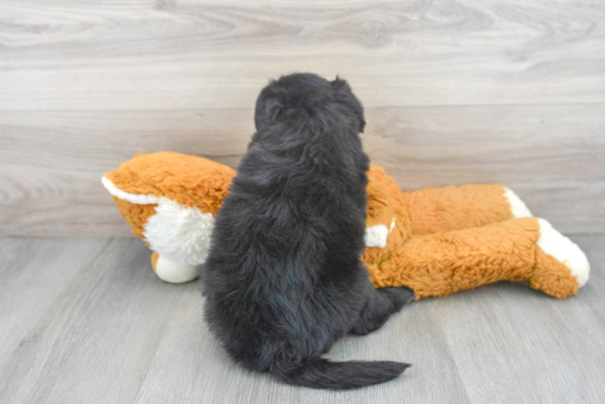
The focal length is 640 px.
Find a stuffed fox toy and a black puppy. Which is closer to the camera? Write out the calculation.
Stuffed fox toy: at (394, 229), depth ≈ 69.7 cm
Black puppy: at (299, 241), depth ≈ 56.3 cm
Depths: 56.3 < 69.7
Closer: black puppy
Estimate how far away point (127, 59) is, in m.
0.740
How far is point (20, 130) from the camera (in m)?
0.783
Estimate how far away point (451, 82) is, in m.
0.744
